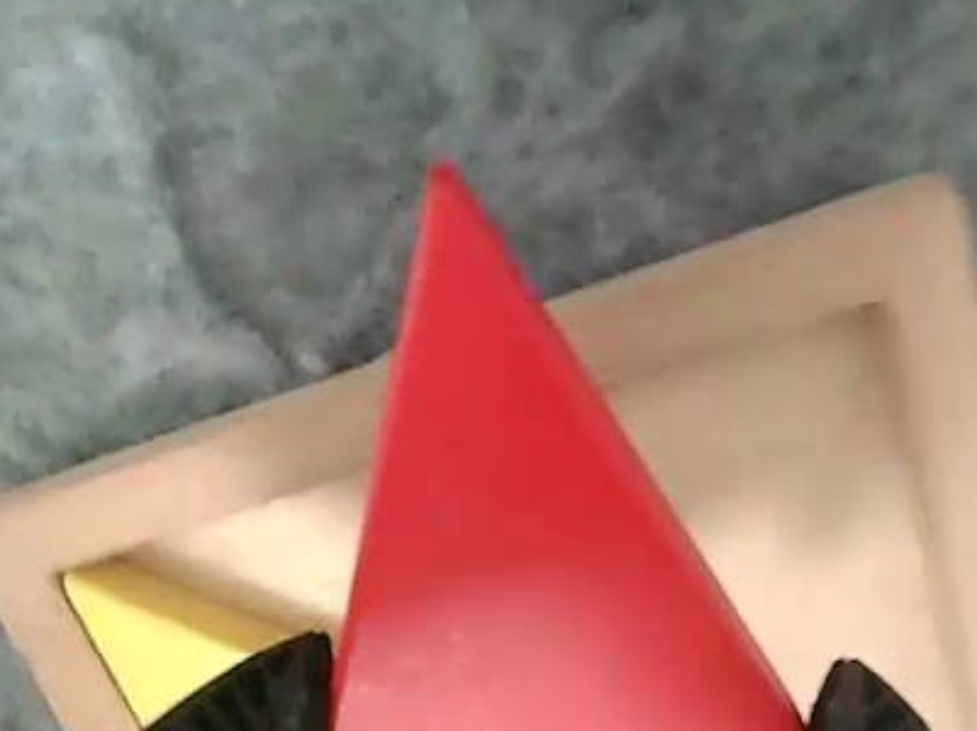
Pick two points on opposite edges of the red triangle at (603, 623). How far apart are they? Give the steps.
Actual size ≈ 3.8 cm
Endpoints: (357, 577), (759, 653)
Apparent size = √((759 - 357)² + (653 - 577)²) = 409 px
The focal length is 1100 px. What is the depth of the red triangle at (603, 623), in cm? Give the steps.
Depth = focal length × actual size / apparent size = 1100 × 3.8 / 409 = 10.2 cm
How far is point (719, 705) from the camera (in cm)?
10.5
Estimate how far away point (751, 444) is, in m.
0.133
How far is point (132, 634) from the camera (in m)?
0.142
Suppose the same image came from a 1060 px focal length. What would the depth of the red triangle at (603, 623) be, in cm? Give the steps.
Depth = focal length × actual size / apparent size = 1060 × 3.8 / 409 = 9.8 cm
